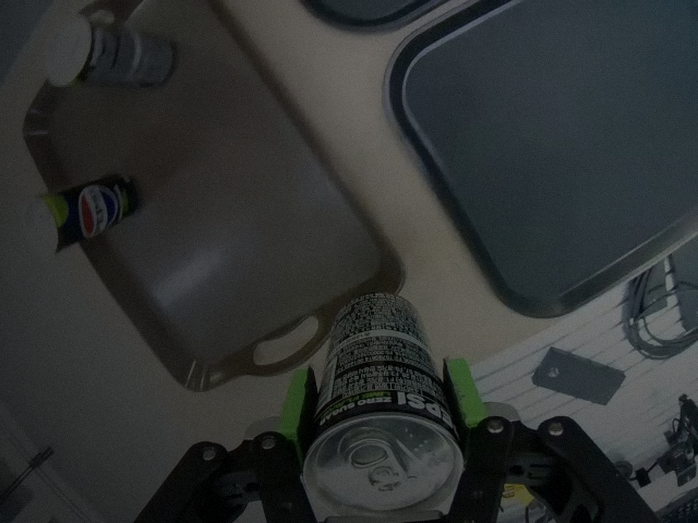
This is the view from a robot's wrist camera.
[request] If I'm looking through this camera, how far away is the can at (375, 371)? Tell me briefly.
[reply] 12.1cm.
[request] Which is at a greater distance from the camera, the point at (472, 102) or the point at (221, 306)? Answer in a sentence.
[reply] The point at (221, 306) is further.
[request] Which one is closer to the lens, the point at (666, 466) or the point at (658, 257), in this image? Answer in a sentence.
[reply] The point at (658, 257) is nearer the lens.
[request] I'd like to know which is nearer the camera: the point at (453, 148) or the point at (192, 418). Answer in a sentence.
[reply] The nearer one is the point at (453, 148).
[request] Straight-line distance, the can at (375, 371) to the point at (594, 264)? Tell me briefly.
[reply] 28.3cm
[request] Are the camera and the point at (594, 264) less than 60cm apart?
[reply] Yes
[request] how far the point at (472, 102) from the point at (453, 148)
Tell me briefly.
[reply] roughly 4.0cm
